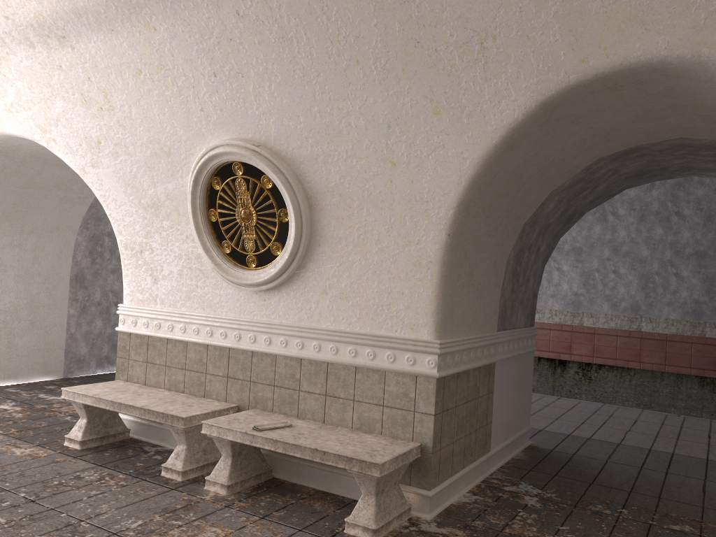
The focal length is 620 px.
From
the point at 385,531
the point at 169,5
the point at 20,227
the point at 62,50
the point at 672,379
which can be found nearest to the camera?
the point at 385,531

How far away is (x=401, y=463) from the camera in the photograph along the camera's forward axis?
4.07 meters

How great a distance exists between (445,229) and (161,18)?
2494 mm

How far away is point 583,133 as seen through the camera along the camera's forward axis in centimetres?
432

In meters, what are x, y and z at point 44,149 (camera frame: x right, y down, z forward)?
(-3.47, -1.32, 6.86)

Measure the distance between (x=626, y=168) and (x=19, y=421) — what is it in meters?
6.29

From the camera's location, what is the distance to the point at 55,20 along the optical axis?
4.80m

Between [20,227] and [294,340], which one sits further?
[20,227]

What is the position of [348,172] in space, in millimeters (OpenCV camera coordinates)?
(-67, -687, 4431)

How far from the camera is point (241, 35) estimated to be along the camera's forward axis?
4209mm

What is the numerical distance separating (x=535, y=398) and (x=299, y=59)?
6.74 m

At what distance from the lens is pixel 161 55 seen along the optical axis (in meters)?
4.64

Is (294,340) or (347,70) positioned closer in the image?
(347,70)

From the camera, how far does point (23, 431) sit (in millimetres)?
5805

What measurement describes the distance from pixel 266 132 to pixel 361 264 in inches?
47.9

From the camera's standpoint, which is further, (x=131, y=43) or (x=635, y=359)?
(x=635, y=359)

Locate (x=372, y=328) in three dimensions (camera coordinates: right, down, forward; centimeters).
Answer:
(11, 44, 458)

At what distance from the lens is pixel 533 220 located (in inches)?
215

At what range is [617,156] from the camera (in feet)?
16.8

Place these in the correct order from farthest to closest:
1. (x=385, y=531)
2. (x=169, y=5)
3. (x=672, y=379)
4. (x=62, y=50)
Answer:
1. (x=672, y=379)
2. (x=62, y=50)
3. (x=169, y=5)
4. (x=385, y=531)

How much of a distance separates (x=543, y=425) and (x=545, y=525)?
10.6 ft

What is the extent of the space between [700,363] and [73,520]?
10184 millimetres

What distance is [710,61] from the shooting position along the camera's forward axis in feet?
10.2
